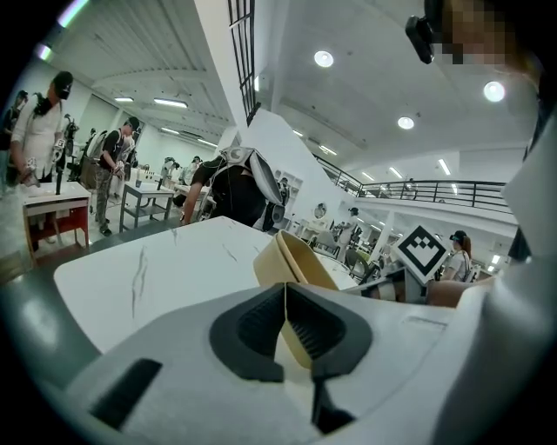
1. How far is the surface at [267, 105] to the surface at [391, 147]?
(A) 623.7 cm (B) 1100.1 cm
A
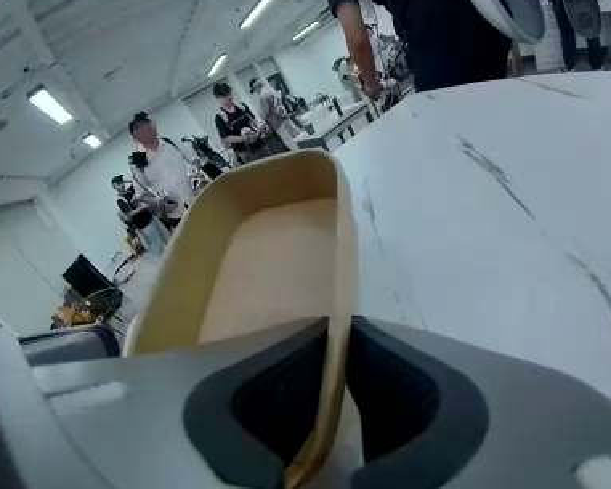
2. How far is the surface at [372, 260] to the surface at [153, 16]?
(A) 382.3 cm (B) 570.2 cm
A
